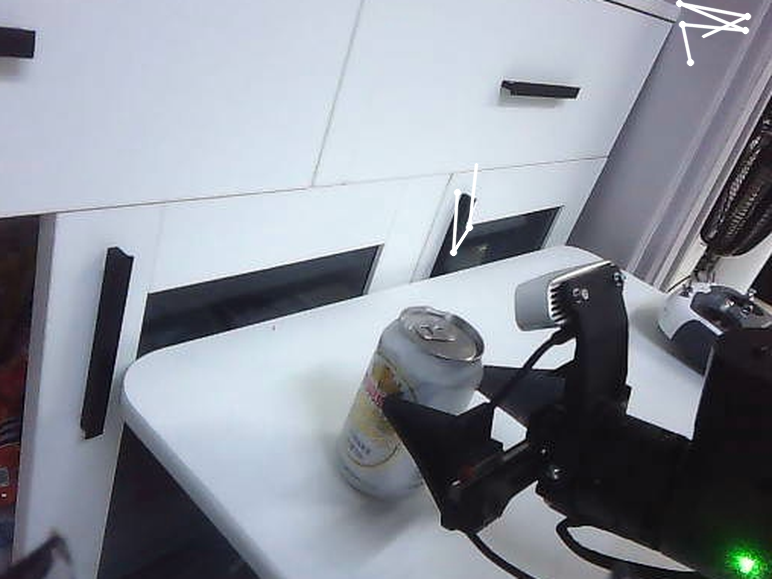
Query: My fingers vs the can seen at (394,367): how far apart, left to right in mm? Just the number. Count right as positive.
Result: 5
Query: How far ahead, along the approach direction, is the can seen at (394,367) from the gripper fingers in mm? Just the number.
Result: 257
